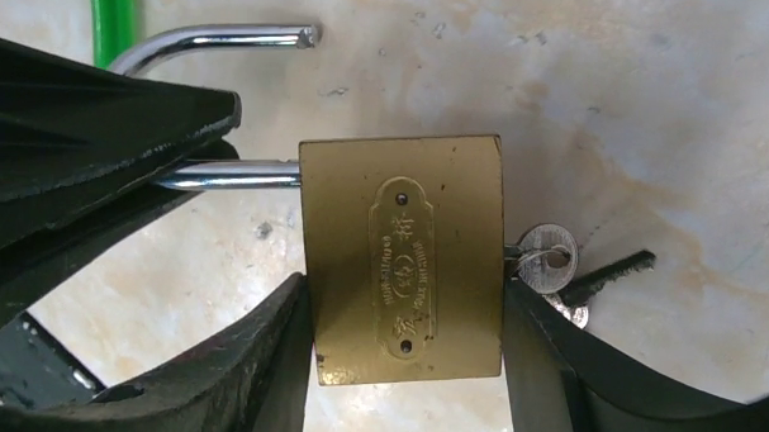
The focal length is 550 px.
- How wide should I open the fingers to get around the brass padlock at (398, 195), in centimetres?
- Somewhere near 4.8 centimetres.
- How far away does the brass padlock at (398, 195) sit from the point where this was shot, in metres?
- It's about 0.131 metres away.
